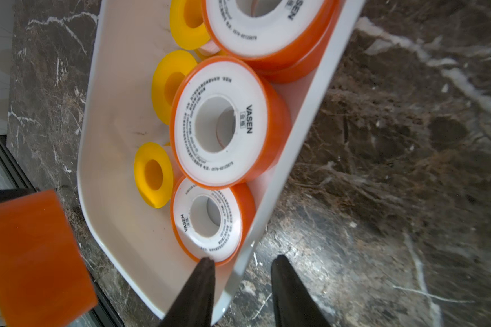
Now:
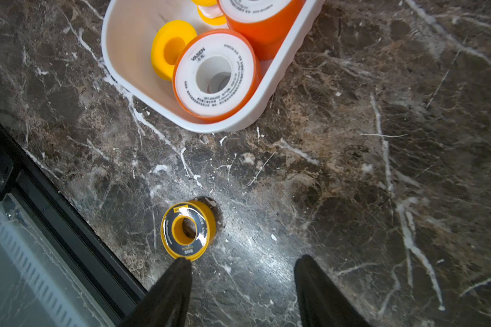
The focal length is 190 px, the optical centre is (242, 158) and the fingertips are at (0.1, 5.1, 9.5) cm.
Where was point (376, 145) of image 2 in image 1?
[420, 307]
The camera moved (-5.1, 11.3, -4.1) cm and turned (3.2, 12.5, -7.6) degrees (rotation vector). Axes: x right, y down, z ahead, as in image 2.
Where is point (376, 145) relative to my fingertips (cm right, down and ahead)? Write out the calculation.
In image 1: (420, 307)
Lens distortion: small
With the camera's turn undone = (420, 307) rotated by (-3.2, -12.5, 7.6) degrees = (342, 319)
Disparity in y = 319 − 145 = 174 px
Pixels from centre = 319 − 158 = 161 px
Depth = (focal length × move down − pixels from centre × move ahead) ÷ disparity = (190 × 11.3 − 161 × (-4.1)) ÷ 174 = (2147 − (-660.1)) ÷ 174 = 2807.1 ÷ 174 = 16.1 cm
Right of the camera = (x − centre x) × depth ÷ focal length = (376 − 242) × 16.1 ÷ 190 = 11.4 cm
Down from the camera = (y − centre y) × depth ÷ focal length = (145 − 158) × 16.1 ÷ 190 = -1.1 cm
From the fingertips = (right, down, depth) − fingertips = (11.4, -1.1, 16.1) − (0.1, 5.1, 9.5) = (11.3, -6.2, 6.6) cm
Is that point where the fingertips would close? no
